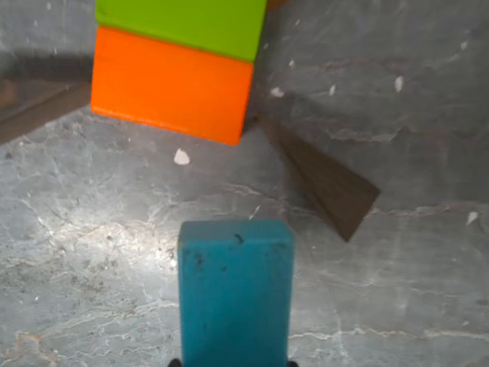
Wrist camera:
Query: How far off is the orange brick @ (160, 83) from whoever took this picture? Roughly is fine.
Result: ~0.11 m
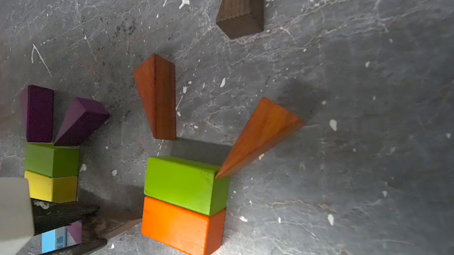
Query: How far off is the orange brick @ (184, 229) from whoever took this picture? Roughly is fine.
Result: ~0.18 m
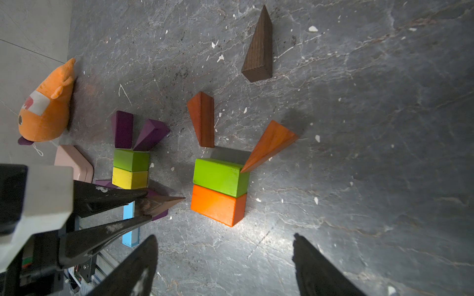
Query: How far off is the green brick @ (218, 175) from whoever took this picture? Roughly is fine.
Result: ~0.19 m
